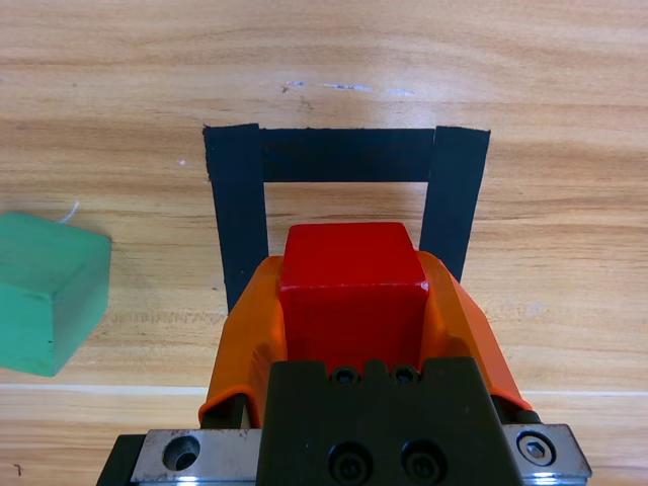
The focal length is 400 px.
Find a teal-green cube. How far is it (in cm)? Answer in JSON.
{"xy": [46, 289], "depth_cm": 12.9}
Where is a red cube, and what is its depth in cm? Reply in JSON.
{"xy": [351, 278], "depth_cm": 11.3}
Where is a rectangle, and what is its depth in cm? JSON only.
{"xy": [349, 155], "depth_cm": 14.6}
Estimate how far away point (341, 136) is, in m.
0.14
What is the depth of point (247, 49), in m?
0.13
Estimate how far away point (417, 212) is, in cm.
15.7
